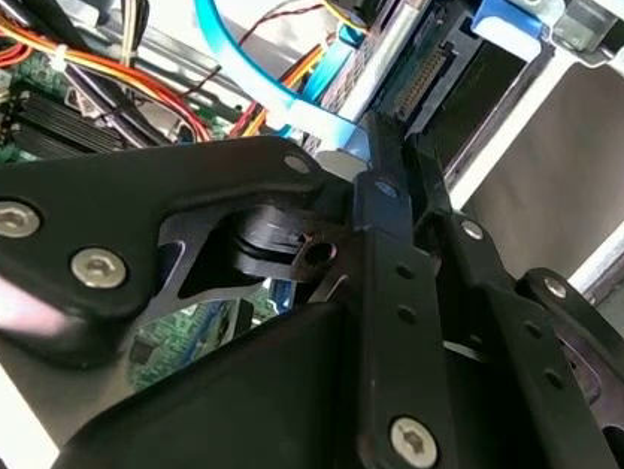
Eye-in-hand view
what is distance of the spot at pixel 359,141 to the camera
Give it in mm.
Somewhere near 156 mm.

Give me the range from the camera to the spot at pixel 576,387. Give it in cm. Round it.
Somewhere near 8 cm.

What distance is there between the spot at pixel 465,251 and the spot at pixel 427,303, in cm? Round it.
About 3 cm apart.

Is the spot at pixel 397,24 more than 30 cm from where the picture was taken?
no

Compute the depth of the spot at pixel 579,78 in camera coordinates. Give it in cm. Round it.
It's about 25 cm away.

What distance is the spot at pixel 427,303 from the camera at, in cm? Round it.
Estimated at 9 cm.

